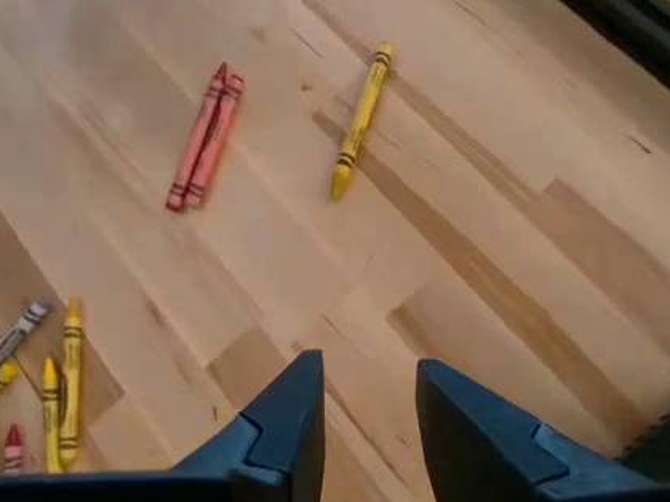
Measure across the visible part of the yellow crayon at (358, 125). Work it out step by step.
True size ≈ 9.1 cm
Edge pixels: (332, 198), (388, 43)
Size in the image = √((388 − 332)² + (198 − 43)²) = 165 px
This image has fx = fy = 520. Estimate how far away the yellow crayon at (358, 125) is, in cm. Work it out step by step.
Distance from the camera = focal length × true size / size in the image = 520 × 9.1 / 165 = 28.7 cm
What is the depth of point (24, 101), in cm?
33.1
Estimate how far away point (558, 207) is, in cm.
26.2
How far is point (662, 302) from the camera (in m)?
0.246
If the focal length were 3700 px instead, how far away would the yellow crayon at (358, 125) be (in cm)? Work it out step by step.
Distance from the camera = focal length × true size / size in the image = 3700 × 9.1 / 165 = 204.1 cm
